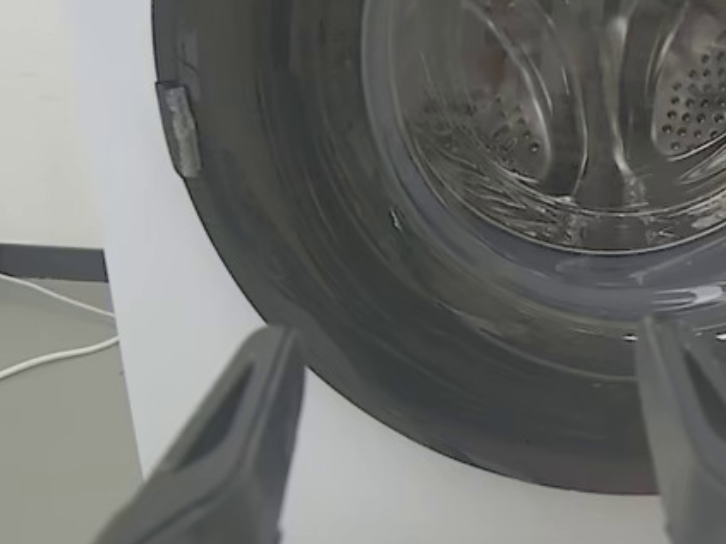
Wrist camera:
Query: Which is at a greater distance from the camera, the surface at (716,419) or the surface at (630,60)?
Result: The surface at (630,60)
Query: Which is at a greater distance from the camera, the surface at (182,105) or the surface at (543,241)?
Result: The surface at (543,241)
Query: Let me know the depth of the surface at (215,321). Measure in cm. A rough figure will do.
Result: 54 centimeters
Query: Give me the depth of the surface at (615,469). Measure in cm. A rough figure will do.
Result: 49 centimeters
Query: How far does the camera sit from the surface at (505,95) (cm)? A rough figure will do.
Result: 48 centimeters
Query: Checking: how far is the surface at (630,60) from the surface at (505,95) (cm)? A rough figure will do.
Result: 7 centimeters
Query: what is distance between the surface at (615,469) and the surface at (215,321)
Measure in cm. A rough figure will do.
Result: 26 centimeters
